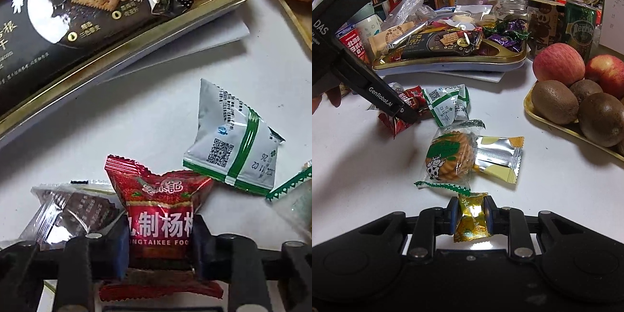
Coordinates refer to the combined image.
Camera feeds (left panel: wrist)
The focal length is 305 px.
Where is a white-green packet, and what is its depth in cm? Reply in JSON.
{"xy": [232, 141], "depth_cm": 15.6}
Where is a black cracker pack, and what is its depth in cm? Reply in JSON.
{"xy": [54, 27], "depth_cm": 13.9}
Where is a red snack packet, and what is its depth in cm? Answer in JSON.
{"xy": [159, 201], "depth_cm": 13.8}
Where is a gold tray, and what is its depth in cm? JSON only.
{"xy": [213, 4], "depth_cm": 16.6}
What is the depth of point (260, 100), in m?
0.20
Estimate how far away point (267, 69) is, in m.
0.21
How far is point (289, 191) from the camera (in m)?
0.16
